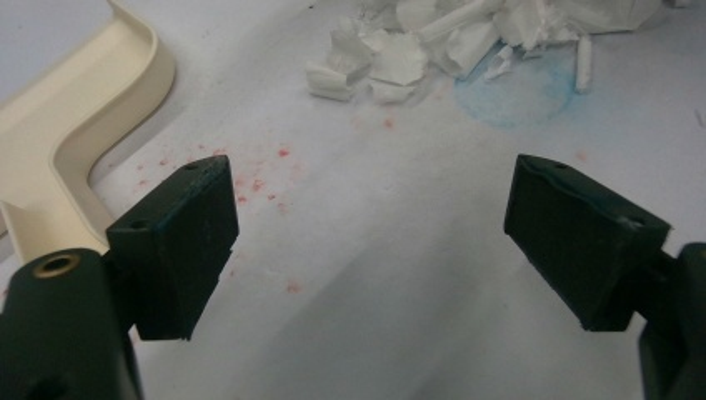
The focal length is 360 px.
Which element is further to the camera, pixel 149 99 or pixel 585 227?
pixel 149 99

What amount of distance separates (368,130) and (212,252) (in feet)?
0.281

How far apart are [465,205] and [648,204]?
0.056m

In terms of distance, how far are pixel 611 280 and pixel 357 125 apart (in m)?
0.106

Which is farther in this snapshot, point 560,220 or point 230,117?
point 230,117

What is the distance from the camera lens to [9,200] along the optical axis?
0.171 m

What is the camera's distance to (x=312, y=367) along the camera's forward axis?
0.111m

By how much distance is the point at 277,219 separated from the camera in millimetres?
138

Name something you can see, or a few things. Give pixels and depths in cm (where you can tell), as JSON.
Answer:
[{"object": "faint blue ring", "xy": [515, 95]}, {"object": "cream dustpan", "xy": [75, 125], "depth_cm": 15.7}]

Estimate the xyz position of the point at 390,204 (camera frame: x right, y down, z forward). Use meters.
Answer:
(0.013, 0.001, 0.132)

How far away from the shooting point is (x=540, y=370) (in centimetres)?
9.9

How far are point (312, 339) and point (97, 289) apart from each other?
6.9cm

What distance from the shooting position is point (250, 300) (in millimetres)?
125

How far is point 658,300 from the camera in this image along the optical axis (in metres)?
0.064

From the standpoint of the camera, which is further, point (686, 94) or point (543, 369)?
point (686, 94)

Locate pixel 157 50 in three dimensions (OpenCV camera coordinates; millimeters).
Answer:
(-95, -73, 174)

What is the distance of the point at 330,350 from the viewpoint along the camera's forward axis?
4.41 inches

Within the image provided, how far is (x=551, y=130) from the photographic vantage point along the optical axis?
13.3 cm
